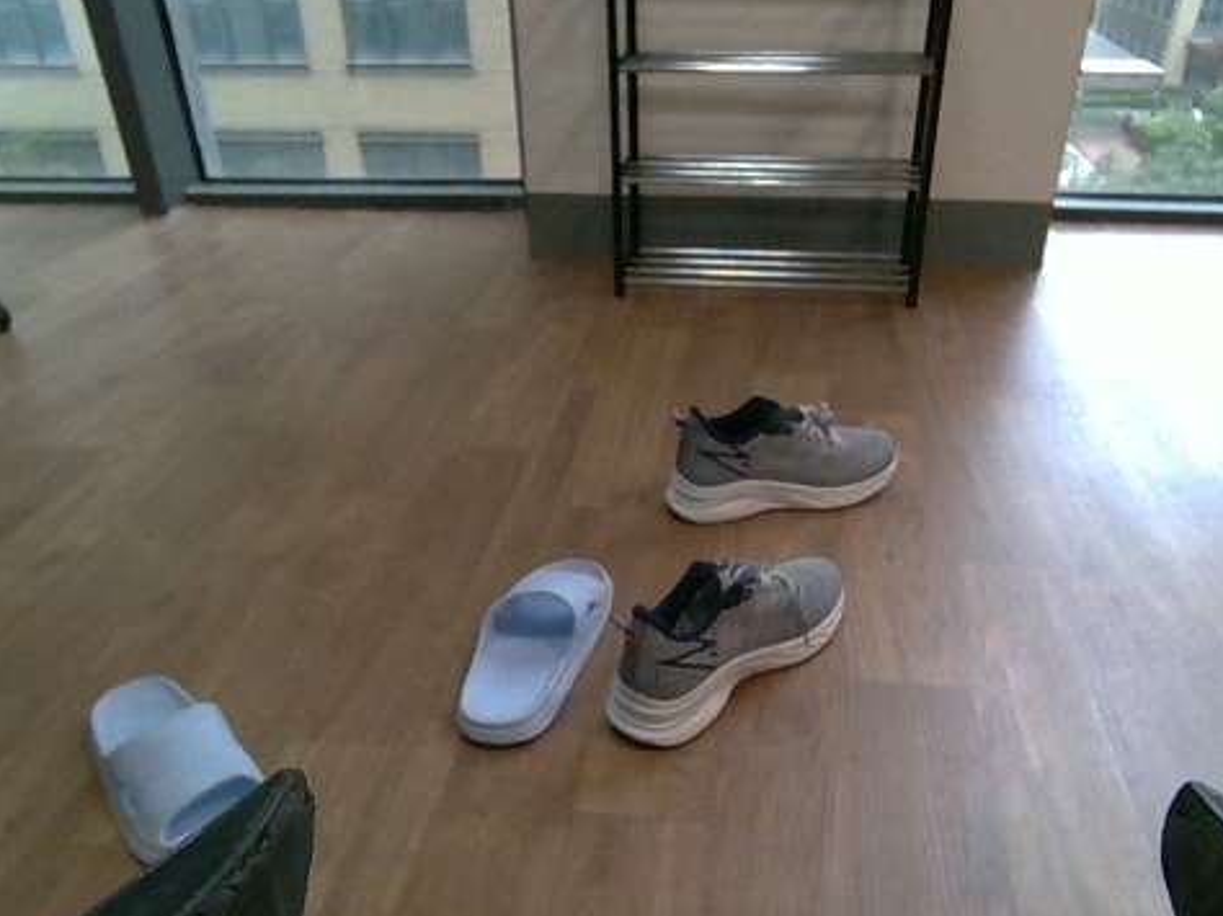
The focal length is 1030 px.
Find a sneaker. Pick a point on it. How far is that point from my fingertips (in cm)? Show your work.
Where the fingertips would meet: pixel (736, 808), depth ≈ 10.0 cm
Sneaker: pixel (739, 617), depth ≈ 87.4 cm
Ahead = object depth - fingertip depth = 87.4 - 10.0 = 77.4 cm
Right of the fingertips ≈ 6.2 cm
Down from the fingertips ≈ 1.2 cm
Distance = √(ahead² + right² + down²) = √(77.4² + 6.2² + 1.2²) = 77.7 cm
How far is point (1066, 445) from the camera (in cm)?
130.7
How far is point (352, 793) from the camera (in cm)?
80.2
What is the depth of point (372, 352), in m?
1.592
